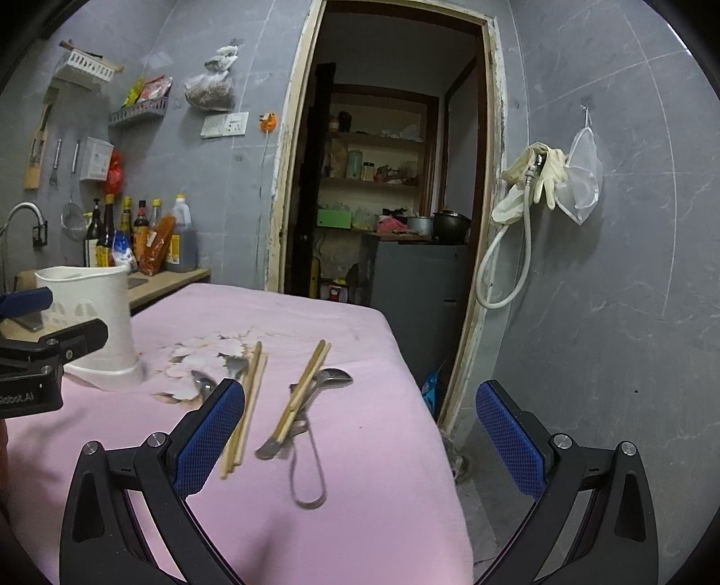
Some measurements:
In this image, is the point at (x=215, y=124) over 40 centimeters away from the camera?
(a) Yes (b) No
(a)
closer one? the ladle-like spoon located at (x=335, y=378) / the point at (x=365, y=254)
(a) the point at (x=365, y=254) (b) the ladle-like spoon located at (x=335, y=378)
(b)
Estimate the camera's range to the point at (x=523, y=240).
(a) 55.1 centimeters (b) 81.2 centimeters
(b)
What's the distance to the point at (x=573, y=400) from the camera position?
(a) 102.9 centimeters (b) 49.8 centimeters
(b)
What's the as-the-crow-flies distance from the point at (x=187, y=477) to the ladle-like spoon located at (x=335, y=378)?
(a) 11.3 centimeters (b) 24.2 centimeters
(b)
